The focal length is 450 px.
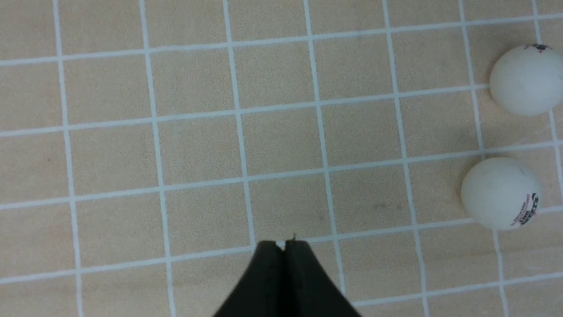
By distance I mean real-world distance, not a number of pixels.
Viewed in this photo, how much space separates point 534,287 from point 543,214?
0.044 meters

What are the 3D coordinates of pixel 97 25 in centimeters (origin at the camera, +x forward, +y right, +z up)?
(25.5, -10.4, 7.5)

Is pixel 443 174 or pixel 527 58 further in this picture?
pixel 443 174

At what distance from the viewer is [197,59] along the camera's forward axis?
25.9 cm

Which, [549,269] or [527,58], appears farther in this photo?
[549,269]

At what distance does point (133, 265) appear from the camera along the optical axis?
0.805ft

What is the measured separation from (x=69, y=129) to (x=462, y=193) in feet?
0.728

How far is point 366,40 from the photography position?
10.69 inches

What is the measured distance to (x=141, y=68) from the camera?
0.255 m

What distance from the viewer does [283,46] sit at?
266 millimetres

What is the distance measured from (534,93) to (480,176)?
5.2 cm

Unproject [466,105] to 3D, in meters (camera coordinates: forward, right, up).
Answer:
(0.275, 0.111, 0.032)

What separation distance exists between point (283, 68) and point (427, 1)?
0.098 m

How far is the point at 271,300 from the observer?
0.280ft

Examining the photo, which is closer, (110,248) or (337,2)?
(110,248)

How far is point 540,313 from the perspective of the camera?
26.9 cm

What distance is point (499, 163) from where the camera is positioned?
0.243 meters

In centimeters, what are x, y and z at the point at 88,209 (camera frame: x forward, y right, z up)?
(24.5, -10.6, -2.8)

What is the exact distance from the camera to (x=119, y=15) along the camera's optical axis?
0.257m

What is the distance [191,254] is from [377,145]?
0.125 metres
